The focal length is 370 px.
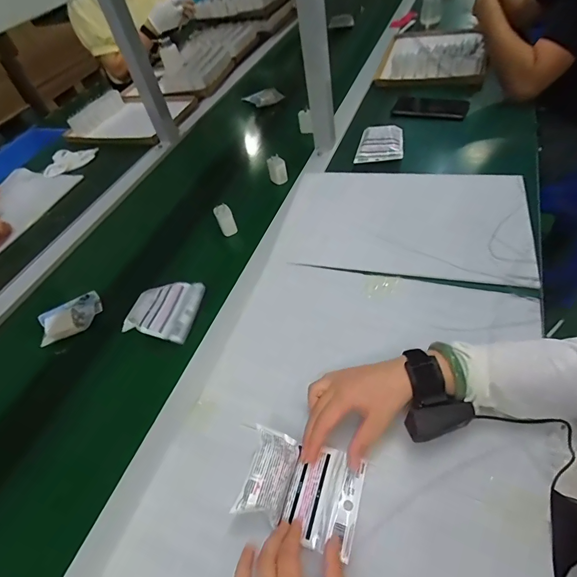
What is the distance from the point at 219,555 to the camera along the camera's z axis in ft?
1.269

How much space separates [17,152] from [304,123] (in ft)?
3.903

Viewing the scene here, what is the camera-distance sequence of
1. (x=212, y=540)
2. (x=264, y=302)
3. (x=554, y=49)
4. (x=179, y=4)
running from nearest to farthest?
(x=212, y=540), (x=264, y=302), (x=554, y=49), (x=179, y=4)

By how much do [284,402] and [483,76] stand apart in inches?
35.18

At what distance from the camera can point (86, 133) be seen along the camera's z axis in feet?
3.520

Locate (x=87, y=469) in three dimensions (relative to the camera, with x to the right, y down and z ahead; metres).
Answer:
(-0.267, 0.240, 0.497)

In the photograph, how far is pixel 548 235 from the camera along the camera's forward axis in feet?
5.137

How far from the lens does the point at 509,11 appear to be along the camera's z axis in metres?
1.069

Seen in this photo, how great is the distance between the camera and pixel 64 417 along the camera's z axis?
1.735ft

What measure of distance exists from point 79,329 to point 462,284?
61.0 cm

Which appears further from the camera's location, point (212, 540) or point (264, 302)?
point (264, 302)

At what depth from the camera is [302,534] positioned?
0.380 m

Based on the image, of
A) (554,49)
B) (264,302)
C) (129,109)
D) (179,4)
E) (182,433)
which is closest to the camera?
(182,433)

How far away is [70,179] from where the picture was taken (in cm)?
93.4

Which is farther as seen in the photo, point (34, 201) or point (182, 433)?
point (34, 201)

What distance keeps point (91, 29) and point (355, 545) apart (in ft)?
5.230

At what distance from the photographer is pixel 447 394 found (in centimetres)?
41.1

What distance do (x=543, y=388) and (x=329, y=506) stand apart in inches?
9.87

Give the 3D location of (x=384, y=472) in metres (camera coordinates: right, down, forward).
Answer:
(0.106, 0.202, 0.412)

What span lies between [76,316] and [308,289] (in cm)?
39.3

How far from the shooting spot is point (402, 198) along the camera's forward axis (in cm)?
77.6

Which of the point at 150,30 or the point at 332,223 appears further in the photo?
the point at 150,30

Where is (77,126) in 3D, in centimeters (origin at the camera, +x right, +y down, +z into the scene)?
(-61.6, -47.3, 107.6)
